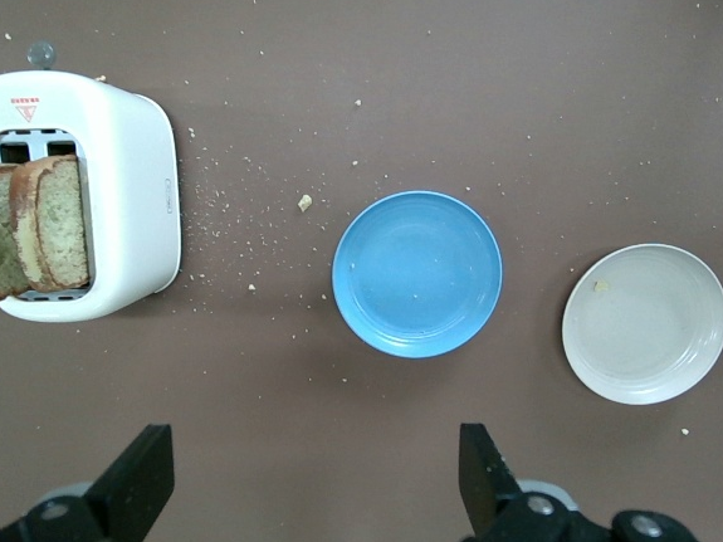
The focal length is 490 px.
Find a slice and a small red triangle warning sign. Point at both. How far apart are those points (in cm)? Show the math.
Slice: at (44, 191), depth ≈ 37.3 cm
Small red triangle warning sign: at (27, 110), depth ≈ 40.9 cm
Gap in the image plane ≈ 8.3 cm
Depth gap = 40.9 - 37.3 = 3.6 cm
Total distance = sqrt(gap in the image plane^2 + depth gap^2) = sqrt(8.3^2 + 3.6^2) = 9.0 cm
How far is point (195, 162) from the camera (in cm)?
57.1
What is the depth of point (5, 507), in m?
0.633
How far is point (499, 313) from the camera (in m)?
0.592
